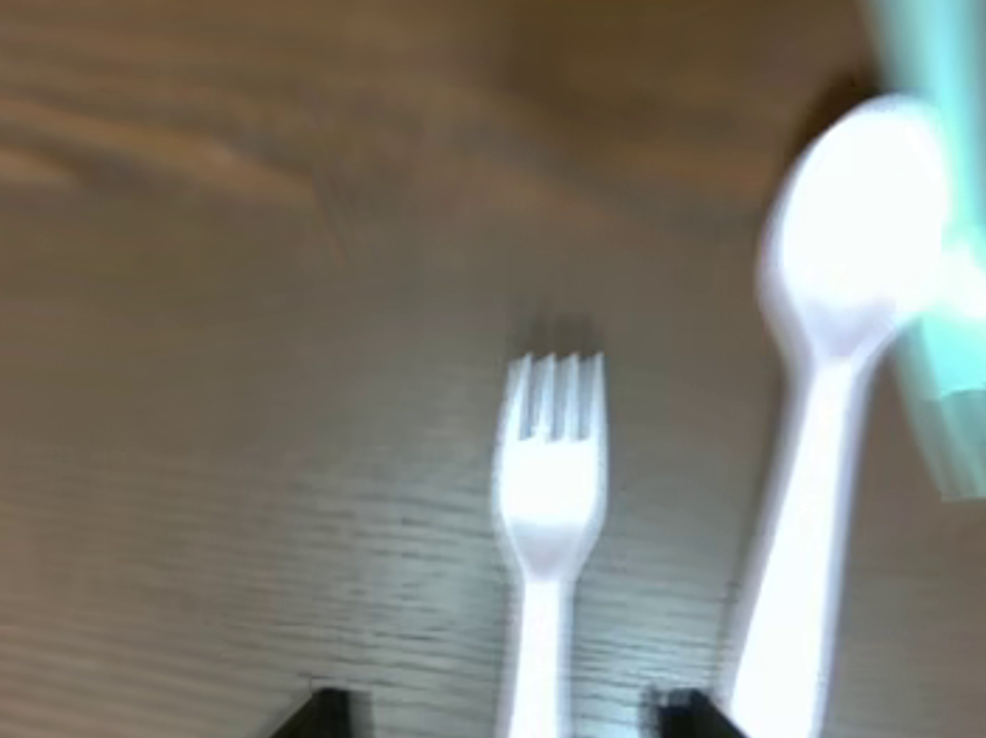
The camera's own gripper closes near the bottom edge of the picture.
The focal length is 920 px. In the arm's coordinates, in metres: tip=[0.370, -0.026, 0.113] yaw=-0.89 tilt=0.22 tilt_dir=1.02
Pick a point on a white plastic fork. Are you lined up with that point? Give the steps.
White plastic fork: at (551, 425)
Where the gripper would land: (534, 420)
Offset right in the image ~ 0.004 m
Offset up in the image ~ -0.001 m
Image right, in the arm's axes = (cos(yaw), sin(yaw)) = (cos(-0.89), sin(-0.89)) = (0.629, -0.777)
Image up, in the arm's axes = (-sin(yaw), cos(yaw)) = (0.777, 0.629)
Move = offset right * image right + offset up * image up = 0.004 * (0.629, -0.777) + (-0.001) * (0.777, 0.629) = (0.002, -0.004) m
New position = tip + move = (0.370, -0.026) + (0.002, -0.004) = (0.372, -0.030) m
Distance to move = sqrt(0.002**2 + (-0.004)**2) = 0.004 m
Lined up (within 0.02 m)? 0.004 < 0.02, so yes
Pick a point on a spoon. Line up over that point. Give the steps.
Spoon: at (863, 206)
Where the gripper would land: (534, 420)
Offset right in the image ~ 0.071 m
Offset up in the image ~ 0.052 m
Image right, in the arm's axes = (cos(yaw), sin(yaw)) = (cos(-0.89), sin(-0.89)) = (0.629, -0.777)
Image up, in the arm's axes = (-sin(yaw), cos(yaw)) = (0.777, 0.629)
Move = offset right * image right + offset up * image up = 0.071 * (0.629, -0.777) + 0.052 * (0.777, 0.629) = (0.085, -0.022) m
New position = tip + move = (0.370, -0.026) + (0.085, -0.022) = (0.455, -0.048) m
Distance to move = sqrt(0.085**2 + (-0.022)**2) = 0.088 m
Lined up before the move (within 0.02 m)? 0.088 >= 0.02, so no
